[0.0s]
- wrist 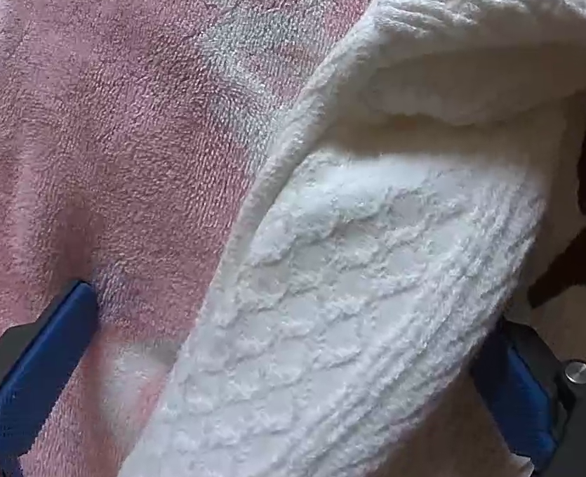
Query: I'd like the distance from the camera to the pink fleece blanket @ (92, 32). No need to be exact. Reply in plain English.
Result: Depth: 10 centimetres.
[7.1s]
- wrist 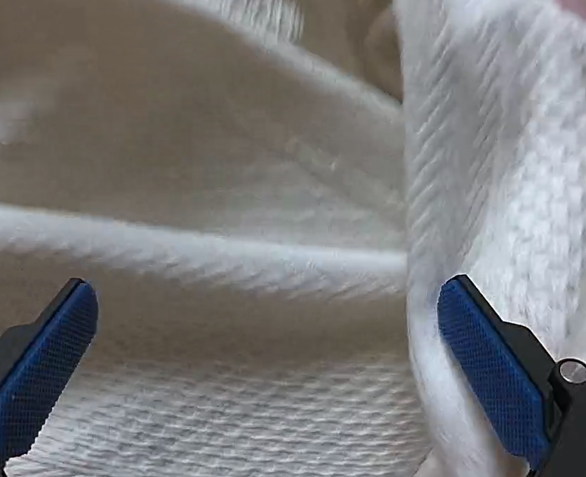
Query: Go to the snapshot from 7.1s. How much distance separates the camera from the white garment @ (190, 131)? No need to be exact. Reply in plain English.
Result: Its depth is about 14 centimetres.
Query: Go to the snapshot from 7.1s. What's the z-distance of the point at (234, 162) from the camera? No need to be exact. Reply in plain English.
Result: It's roughly 14 centimetres from the lens.
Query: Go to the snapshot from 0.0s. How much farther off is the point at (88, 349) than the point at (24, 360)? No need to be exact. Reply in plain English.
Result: It's 3 centimetres deeper.
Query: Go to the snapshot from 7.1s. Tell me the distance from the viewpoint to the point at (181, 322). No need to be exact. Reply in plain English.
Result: I'd say 13 centimetres.
